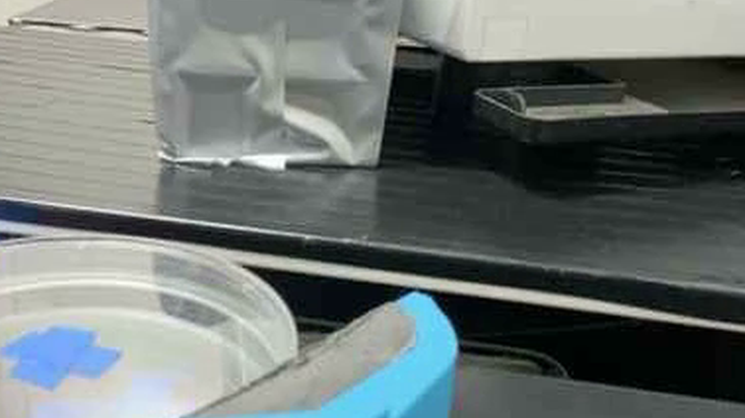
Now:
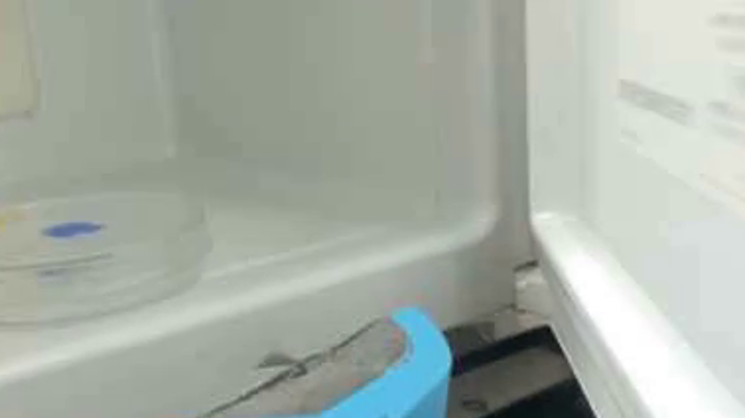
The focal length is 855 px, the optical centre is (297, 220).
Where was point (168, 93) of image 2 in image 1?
out of view
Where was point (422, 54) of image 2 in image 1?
out of view
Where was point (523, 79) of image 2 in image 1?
out of view
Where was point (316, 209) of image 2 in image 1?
out of view
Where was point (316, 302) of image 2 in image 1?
out of view
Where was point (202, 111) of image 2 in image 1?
out of view
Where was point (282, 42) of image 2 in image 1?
out of view
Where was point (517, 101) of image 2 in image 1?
out of view
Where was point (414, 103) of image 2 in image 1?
out of view
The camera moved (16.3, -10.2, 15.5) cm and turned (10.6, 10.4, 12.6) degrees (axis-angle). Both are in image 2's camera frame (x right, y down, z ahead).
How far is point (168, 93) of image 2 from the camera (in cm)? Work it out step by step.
Same point in image 1: out of view, so can't triangulate
Estimated depth ~ 53.6 cm
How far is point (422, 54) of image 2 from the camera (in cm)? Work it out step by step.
Same point in image 1: out of view, so can't triangulate
Estimated depth ~ 34.9 cm
